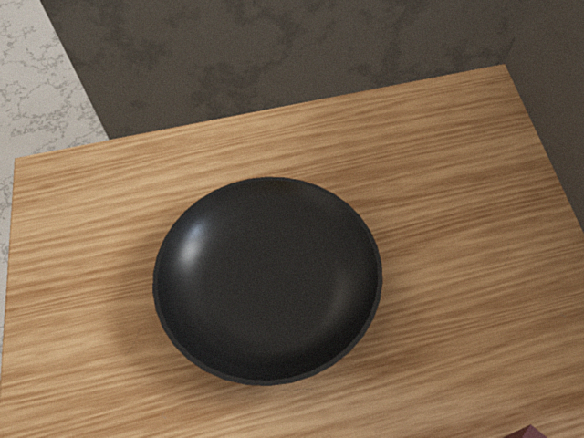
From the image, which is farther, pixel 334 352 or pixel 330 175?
pixel 330 175

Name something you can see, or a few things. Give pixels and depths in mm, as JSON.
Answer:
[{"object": "bowl", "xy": [267, 281], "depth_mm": 333}]

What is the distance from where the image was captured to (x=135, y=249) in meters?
0.352

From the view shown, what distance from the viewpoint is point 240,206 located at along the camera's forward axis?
35.2 centimetres

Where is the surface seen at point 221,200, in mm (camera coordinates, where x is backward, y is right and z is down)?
(-348, -49, -13)

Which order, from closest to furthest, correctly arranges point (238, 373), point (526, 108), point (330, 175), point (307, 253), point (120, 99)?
point (238, 373) < point (307, 253) < point (330, 175) < point (526, 108) < point (120, 99)

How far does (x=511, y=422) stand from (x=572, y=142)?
19.7 centimetres

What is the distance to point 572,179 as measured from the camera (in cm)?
35.9

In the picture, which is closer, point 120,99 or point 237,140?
point 237,140

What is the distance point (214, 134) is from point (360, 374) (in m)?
0.219

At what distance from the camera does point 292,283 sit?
1.088 ft

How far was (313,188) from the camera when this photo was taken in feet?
1.135

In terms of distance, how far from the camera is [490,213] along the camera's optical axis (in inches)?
14.24

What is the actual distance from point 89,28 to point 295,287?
0.497 meters

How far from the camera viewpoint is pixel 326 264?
0.338m

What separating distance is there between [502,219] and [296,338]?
172 mm

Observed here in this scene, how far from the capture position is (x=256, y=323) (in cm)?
31.8

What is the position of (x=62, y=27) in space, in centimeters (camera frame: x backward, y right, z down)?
(-63.1, -28.8, -24.0)
